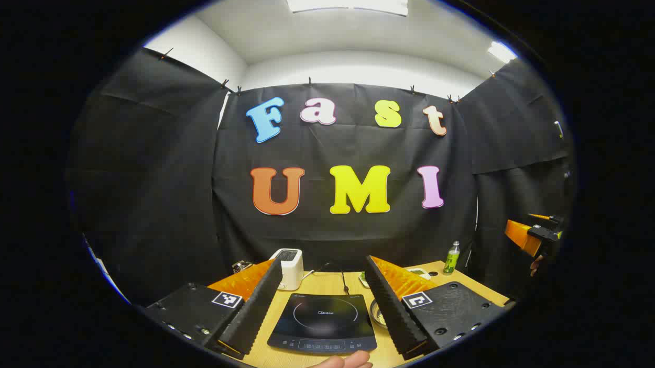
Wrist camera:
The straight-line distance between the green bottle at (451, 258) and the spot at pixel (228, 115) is 1661 millimetres.
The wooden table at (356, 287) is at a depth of 589 millimetres.
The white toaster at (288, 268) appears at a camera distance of 529 millimetres.
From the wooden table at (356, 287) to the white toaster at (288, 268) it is 312 millimetres.
